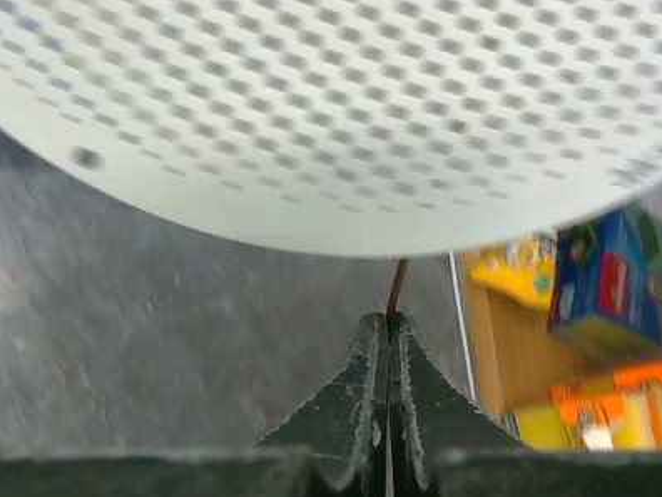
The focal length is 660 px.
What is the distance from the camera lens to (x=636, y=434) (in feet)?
1.250

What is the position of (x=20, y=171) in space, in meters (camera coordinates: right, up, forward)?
(-0.188, 0.047, 0.418)

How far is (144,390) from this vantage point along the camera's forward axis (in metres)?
0.405

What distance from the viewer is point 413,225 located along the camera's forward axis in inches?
4.60

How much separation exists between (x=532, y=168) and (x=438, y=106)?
0.020m

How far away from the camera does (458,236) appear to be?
0.117 metres

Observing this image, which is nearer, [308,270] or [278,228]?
[278,228]

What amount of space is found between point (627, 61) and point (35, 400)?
367 millimetres

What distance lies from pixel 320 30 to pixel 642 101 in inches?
2.25

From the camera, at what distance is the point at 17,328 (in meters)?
0.389

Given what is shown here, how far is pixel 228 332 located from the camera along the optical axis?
0.438 metres

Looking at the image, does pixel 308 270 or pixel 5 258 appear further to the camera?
pixel 308 270

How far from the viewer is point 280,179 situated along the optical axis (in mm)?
116

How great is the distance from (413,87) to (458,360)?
1.365 ft

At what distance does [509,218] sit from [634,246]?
45.1 cm

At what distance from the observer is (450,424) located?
86 mm

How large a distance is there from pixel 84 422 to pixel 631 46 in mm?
364

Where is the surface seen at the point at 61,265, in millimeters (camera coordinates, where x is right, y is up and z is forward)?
(-161, -10, 410)

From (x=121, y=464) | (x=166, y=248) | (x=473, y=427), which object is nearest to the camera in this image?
(x=121, y=464)

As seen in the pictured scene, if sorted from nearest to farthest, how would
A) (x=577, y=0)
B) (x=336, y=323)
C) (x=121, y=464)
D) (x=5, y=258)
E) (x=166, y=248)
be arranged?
(x=121, y=464) → (x=577, y=0) → (x=5, y=258) → (x=166, y=248) → (x=336, y=323)

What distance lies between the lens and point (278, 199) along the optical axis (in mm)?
117

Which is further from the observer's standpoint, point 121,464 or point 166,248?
point 166,248

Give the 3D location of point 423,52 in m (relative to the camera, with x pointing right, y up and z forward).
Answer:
(0.016, 0.034, 0.112)
